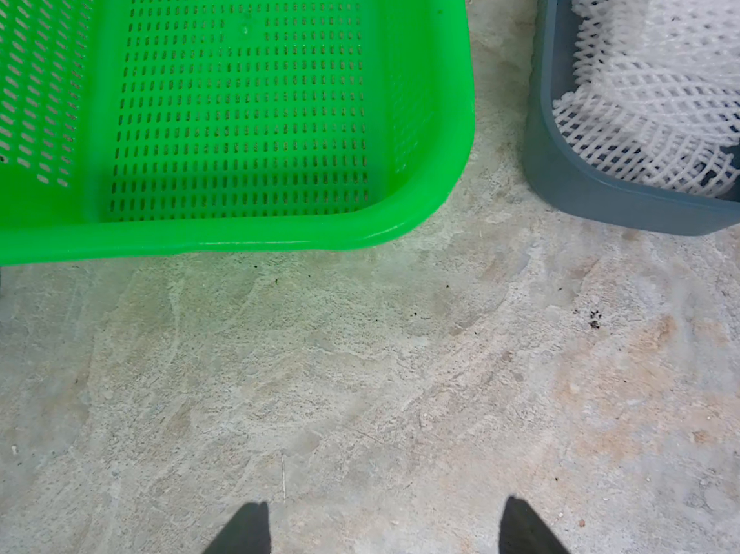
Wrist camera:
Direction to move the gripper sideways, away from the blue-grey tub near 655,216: left.
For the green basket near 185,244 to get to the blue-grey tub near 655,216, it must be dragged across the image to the right.
